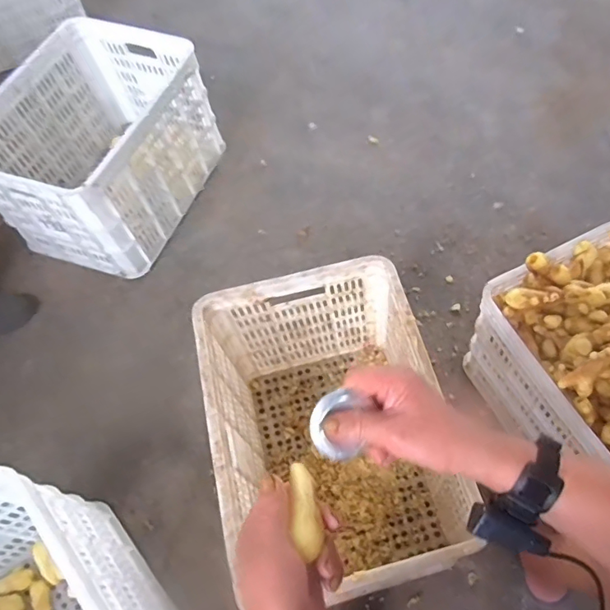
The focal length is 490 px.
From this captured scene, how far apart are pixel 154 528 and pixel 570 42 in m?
1.852

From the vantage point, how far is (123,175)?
3.819ft

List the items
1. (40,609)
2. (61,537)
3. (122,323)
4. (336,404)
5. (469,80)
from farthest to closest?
1. (469,80)
2. (122,323)
3. (40,609)
4. (61,537)
5. (336,404)

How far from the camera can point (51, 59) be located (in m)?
1.325

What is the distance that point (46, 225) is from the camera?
123.7 cm

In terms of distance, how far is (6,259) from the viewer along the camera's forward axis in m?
1.363

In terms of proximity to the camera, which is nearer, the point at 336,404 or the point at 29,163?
the point at 336,404

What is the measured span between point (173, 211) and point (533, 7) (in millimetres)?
1307

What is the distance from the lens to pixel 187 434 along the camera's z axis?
1022 mm

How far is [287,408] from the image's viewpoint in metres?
1.024

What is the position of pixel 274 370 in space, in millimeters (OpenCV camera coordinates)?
(-60, 149, 1077)

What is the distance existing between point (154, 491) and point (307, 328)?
0.438m

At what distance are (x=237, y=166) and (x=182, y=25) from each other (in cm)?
64.0

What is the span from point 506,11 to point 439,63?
34.5cm

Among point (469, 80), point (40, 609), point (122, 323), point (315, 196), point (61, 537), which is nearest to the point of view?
point (61, 537)

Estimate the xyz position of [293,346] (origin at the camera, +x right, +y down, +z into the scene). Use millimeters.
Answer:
(-19, 92, 1028)

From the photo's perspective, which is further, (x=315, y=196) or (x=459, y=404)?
(x=315, y=196)

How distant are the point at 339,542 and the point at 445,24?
152.2cm

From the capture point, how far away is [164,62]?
52.76 inches

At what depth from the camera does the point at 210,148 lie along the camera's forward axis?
140.9cm

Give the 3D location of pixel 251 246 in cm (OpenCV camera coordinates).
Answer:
(-12.0, -13.3, 129.6)

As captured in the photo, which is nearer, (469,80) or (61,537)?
(61,537)

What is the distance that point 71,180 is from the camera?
4.605 feet
